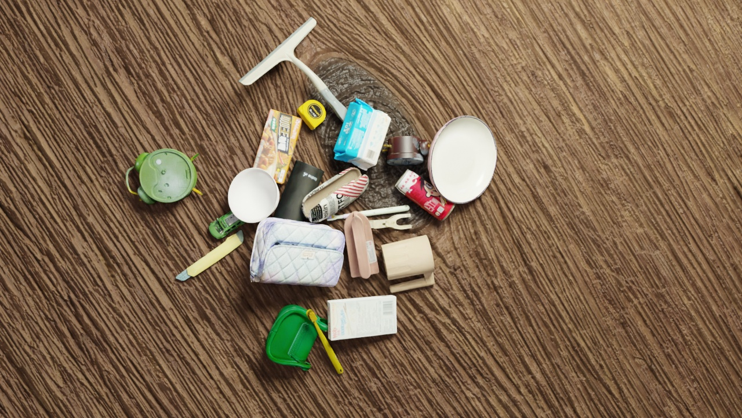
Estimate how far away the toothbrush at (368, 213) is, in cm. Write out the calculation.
Edges: (327, 218), (410, 207)
Actual size across the line of sight ≈ 18.8 cm
Size in pixels = sqrt((410 - 327)^2 + (218 - 207)^2) = 84 px
Focal length ≈ 530 px
Distance from the camera = focal length * actual size / size in pixels = 530 * 18.8 / 84 = 118.6 cm
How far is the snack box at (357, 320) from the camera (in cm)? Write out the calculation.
Edges: (327, 320), (396, 314)
Actual size across the line of sight ≈ 15.3 cm
Size in pixels = sqrt((396 - 327)^2 + (320 - 314)^2) = 69 px
Distance from the camera = focal length * actual size / size in pixels = 530 * 15.3 / 69 = 117.5 cm
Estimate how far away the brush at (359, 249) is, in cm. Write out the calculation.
Edges: (355, 211), (365, 279)
Actual size across the line of sight ≈ 15.0 cm
Size in pixels = sqrt((365 - 355)^2 + (279 - 211)^2) = 69 px
Distance from the camera = focal length * actual size / size in pixels = 530 * 15.0 / 69 = 115.2 cm
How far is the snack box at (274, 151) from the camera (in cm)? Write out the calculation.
Edges: (295, 116), (276, 183)
Actual size across the line of sight ≈ 15.5 cm
Size in pixels = sqrt((295 - 276)^2 + (183 - 116)^2) = 70 px
Distance from the camera = focal length * actual size / size in pixels = 530 * 15.5 / 70 = 117.4 cm
